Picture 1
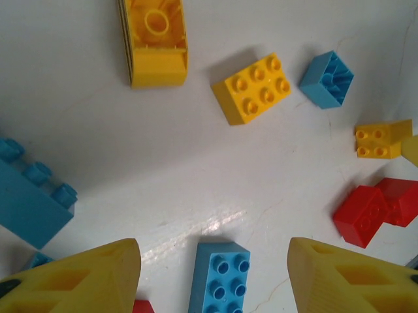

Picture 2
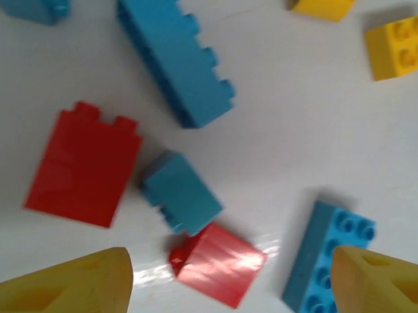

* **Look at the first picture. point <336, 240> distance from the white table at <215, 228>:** 13.5 centimetres.
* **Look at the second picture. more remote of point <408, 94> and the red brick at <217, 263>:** Point <408, 94>.
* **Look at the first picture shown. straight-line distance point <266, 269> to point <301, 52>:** 18.2 centimetres.
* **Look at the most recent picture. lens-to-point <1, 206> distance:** 14.1 centimetres.
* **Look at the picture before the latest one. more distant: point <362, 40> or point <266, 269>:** Point <362, 40>.
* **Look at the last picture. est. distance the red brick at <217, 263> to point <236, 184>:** 4.2 centimetres.
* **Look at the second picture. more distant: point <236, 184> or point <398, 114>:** Point <398, 114>.
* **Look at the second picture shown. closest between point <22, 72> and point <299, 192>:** Point <22, 72>.
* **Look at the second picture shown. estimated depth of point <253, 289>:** 18.0 centimetres.
